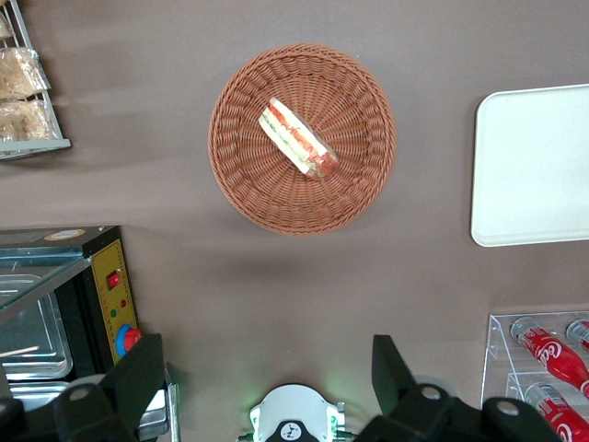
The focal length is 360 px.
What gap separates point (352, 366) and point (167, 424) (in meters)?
0.381

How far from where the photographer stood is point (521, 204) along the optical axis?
629mm

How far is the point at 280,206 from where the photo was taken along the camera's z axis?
623mm

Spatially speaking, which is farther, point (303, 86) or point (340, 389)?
point (340, 389)

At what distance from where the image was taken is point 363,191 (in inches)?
23.32

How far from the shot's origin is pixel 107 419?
0.089m

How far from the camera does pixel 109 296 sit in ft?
1.997

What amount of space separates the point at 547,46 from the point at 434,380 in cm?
63.9

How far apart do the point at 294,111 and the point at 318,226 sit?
0.190 metres

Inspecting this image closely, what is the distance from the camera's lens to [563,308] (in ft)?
2.247

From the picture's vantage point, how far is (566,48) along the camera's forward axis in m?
0.561

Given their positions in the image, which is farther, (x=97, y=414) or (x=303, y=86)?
(x=303, y=86)

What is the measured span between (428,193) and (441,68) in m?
0.206

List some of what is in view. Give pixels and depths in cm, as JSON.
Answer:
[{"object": "tray", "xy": [534, 166], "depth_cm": 60.9}, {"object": "basket", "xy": [268, 195], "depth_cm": 62.4}, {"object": "sandwich", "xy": [296, 138], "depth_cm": 50.9}]

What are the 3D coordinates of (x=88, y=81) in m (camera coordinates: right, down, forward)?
(-0.349, -0.242, 0.594)

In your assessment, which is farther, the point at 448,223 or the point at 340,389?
the point at 340,389

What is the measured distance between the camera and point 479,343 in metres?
0.711

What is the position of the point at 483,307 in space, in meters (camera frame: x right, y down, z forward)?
(0.362, 0.158, 0.689)
